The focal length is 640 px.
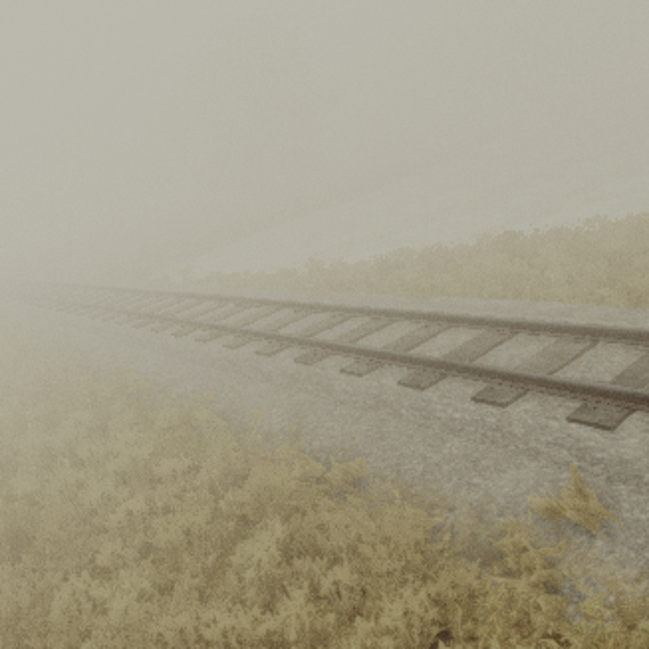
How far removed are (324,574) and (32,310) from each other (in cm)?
2110

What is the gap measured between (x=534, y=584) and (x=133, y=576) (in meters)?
3.78

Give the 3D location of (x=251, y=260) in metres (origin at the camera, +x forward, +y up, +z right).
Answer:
(28.13, 2.91, -3.36)

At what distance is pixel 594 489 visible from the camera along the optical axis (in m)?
5.97

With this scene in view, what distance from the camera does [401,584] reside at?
5.84 meters

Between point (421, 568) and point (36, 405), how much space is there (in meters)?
10.2

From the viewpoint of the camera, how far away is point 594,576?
5.10 meters

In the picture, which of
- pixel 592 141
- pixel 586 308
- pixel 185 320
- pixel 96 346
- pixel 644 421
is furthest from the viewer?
pixel 592 141

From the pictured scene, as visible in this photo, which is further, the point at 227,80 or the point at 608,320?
the point at 227,80

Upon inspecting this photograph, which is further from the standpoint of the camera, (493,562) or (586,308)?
(586,308)

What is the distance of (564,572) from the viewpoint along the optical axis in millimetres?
5359

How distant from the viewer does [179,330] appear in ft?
47.7

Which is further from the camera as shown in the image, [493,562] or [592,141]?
[592,141]

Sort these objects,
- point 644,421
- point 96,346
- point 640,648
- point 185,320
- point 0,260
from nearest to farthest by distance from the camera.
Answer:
point 640,648 → point 644,421 → point 185,320 → point 96,346 → point 0,260

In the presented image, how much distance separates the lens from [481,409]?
7572 mm

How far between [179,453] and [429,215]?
906 inches

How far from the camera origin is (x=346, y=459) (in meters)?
7.72

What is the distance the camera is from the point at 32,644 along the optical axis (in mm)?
5902

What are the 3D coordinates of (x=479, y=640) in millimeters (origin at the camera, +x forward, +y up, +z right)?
(5373, -2496, 1211)

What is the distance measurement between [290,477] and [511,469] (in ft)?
7.89

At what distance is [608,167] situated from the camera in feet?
101

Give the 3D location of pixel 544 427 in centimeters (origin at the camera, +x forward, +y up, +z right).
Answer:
(689, -105, 226)
